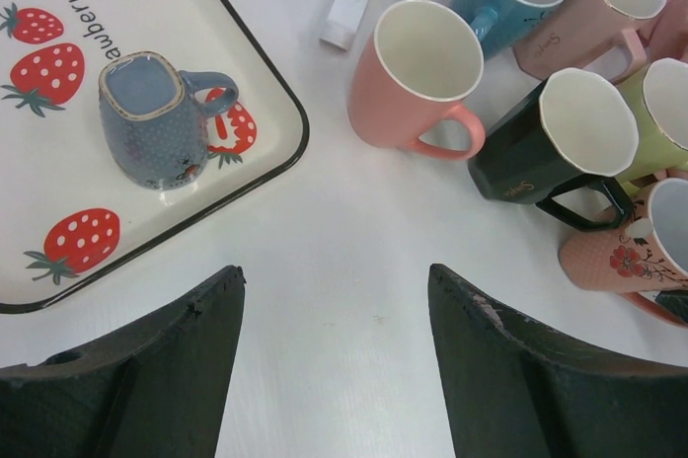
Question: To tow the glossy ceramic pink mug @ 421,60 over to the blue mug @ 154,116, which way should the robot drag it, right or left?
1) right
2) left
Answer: 2) left

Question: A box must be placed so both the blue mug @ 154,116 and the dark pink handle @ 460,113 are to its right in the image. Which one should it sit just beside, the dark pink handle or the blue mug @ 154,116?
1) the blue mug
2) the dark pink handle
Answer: 1) the blue mug

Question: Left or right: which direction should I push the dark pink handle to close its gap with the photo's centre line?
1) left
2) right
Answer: 1) left

